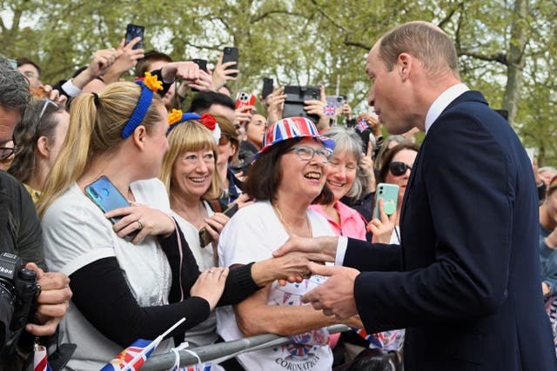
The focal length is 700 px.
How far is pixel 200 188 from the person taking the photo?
14.4ft

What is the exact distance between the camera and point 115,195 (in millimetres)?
3223

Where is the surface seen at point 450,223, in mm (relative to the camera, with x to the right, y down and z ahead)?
(590, 131, 2412)

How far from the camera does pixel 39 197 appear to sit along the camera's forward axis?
3250 mm

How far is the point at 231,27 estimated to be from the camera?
1892 centimetres

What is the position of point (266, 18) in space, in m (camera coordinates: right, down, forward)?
(-0.35, -4.99, 21.00)

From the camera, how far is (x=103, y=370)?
105 inches

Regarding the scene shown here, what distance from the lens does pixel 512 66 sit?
53.0 ft

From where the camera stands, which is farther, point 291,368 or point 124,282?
point 291,368

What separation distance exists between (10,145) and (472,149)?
2207 millimetres

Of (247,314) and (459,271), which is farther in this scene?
(247,314)

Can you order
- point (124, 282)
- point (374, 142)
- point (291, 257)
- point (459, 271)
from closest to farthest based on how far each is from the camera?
point (459, 271), point (124, 282), point (291, 257), point (374, 142)

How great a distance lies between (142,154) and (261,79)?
59.2 feet

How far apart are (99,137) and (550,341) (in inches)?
83.9

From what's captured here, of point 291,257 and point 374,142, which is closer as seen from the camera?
point 291,257

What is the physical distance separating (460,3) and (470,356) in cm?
1374

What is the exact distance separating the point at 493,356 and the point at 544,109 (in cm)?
1961

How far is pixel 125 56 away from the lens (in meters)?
5.70

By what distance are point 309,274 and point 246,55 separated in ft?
50.9

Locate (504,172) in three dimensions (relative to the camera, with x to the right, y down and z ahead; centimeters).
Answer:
(77, -4, 241)

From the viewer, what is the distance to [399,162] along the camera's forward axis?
19.5 feet

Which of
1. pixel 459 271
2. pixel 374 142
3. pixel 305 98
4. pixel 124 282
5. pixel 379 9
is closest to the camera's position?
pixel 459 271

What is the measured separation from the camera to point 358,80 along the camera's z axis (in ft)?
61.1
